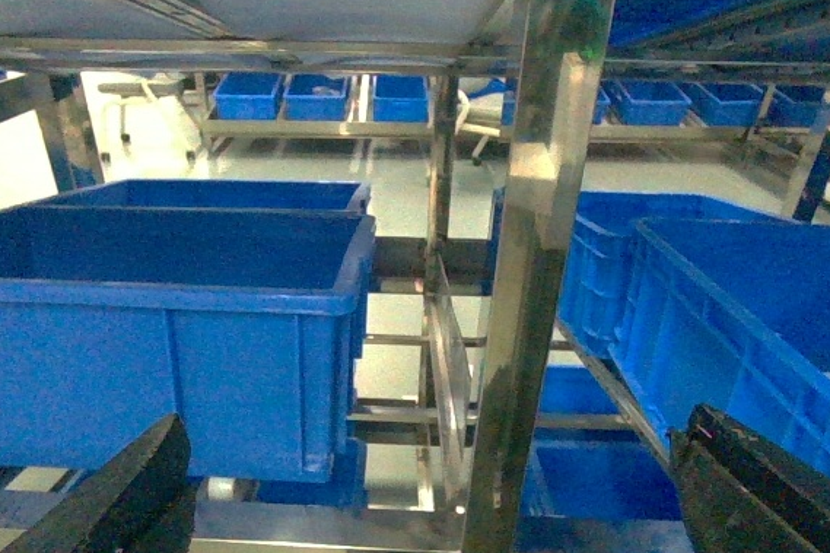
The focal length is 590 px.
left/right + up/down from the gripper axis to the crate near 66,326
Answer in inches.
9.8 inches left / 6.9 inches down
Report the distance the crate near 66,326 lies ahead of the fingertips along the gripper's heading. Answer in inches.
12.0 inches
